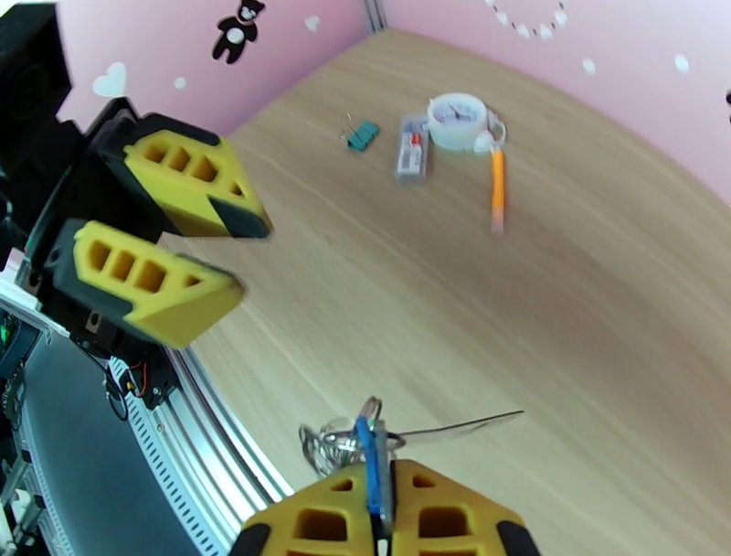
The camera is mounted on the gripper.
Along the camera's viewing axis, the red-and-white tag seen at (412, 156) is 505 millimeters out.
Depth comparison of the spot at (321, 30) and the small white clock seen at (457, 119): the farther is the spot at (321, 30).
The vector from the red-and-white tag seen at (412, 156) to the orange pen seen at (498, 188) has a length of 127 millimeters.
